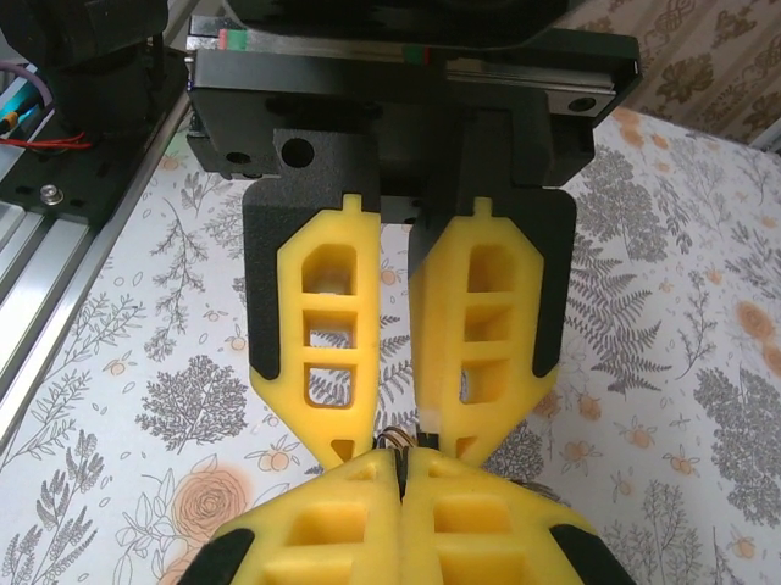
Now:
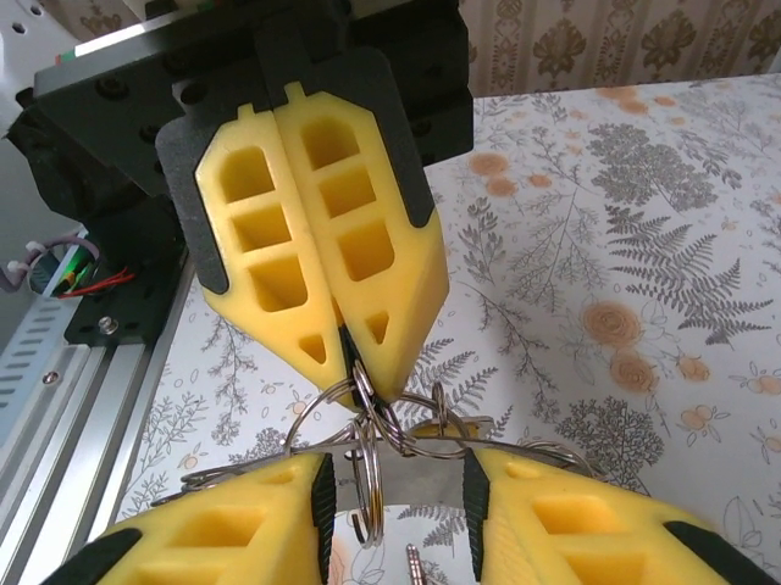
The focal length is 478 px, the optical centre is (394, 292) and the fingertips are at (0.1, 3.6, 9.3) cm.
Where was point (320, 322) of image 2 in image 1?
[357, 431]
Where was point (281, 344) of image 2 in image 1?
[313, 437]
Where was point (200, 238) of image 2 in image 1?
[264, 316]
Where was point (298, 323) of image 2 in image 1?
[336, 425]
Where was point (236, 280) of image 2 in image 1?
[288, 370]
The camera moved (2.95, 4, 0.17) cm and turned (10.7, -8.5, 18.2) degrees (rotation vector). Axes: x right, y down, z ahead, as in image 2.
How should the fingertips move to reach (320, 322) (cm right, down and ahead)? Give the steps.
Match in image 1: (357, 431)
Lens distortion: small
Corrected for the turn = (357, 431) rotated by (-10.7, 8.5, -18.2) degrees = (491, 528)
Parallax in y = 528 - 322 = 206 px
Pixels from centre = 528 - 292 = 236 px
Depth = (focal length * move down - pixels from centre * move ahead) / parallax = (478 * 4 - 236 * 0.17) / 206 = (1912 - 40.12) / 206 = 1871.88 / 206 = 9.1 cm
Right of the camera = (x - centre x) * depth / focal length = (320 - 394) * 9.1 / 478 = -1.4 cm
Down from the camera = (y - centre y) * depth / focal length = (322 - 292) * 9.1 / 478 = 0.6 cm
From the fingertips = (right, down, depth) - fingertips = (-1.4, 0.6, 9.1) - (0.1, 3.6, 9.3) = (-1.5, -3.0, -0.2) cm
Would closing now pinch that exact spot? no
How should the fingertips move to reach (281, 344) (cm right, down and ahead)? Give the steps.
Match in image 1: (313, 437)
Lens distortion: small
Corrected for the turn = (313, 437) rotated by (-10.7, 8.5, -18.2) degrees = (448, 547)
Parallax in y = 547 - 344 = 203 px
Pixels from centre = 547 - 292 = 255 px
Depth = (focal length * move down - pixels from centre * move ahead) / parallax = (478 * 4 - 255 * 0.17) / 203 = (1912 - 43.35) / 203 = 1868.65 / 203 = 9.2 cm
Right of the camera = (x - centre x) * depth / focal length = (281 - 394) * 9.2 / 478 = -2.2 cm
Down from the camera = (y - centre y) * depth / focal length = (344 - 292) * 9.2 / 478 = 1.0 cm
From the fingertips = (right, down, depth) - fingertips = (-2.2, 1.0, 9.2) - (0.1, 3.6, 9.3) = (-2.3, -2.6, -0.1) cm
Would closing now pinch that exact spot? no
